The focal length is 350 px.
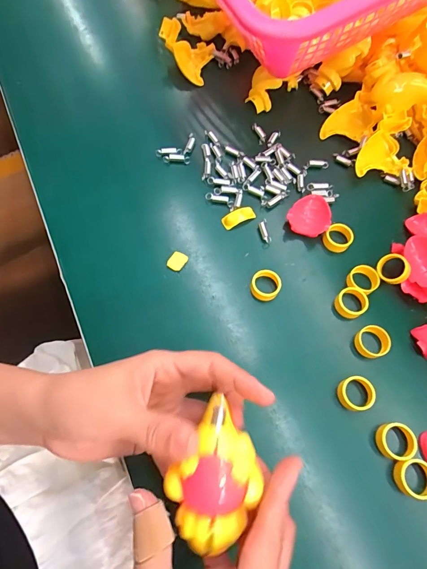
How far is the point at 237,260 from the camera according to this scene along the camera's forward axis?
31.9 cm

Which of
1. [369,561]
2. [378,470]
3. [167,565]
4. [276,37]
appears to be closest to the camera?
[167,565]

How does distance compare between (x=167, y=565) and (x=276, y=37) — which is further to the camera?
(x=276, y=37)

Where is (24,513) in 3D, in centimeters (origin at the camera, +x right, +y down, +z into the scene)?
(-15.3, 18.5, 27.9)

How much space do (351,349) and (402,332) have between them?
1.87 inches

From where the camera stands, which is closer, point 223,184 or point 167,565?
point 167,565

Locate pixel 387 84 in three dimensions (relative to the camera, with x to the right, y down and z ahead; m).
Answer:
(0.183, -0.211, 0.364)

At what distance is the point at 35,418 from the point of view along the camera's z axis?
8.22 inches

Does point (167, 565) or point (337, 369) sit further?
point (337, 369)

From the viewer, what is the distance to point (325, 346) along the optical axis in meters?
0.293

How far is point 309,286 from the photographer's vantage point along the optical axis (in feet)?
1.028

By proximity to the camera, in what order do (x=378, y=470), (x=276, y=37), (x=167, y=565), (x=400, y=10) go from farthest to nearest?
1. (x=400, y=10)
2. (x=276, y=37)
3. (x=378, y=470)
4. (x=167, y=565)

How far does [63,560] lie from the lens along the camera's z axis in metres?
0.274

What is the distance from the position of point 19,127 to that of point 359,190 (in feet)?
2.286

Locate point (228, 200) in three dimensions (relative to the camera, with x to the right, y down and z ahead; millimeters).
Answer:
(15, -83, 341)

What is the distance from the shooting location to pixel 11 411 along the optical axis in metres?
0.217

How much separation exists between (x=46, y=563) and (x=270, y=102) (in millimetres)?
487

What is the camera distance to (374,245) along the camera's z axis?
0.335 meters

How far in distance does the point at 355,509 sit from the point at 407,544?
42mm

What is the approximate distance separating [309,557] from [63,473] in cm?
22.0

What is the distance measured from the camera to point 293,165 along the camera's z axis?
36.2cm

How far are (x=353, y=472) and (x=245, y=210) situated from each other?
0.782ft

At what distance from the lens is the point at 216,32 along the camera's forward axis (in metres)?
0.449
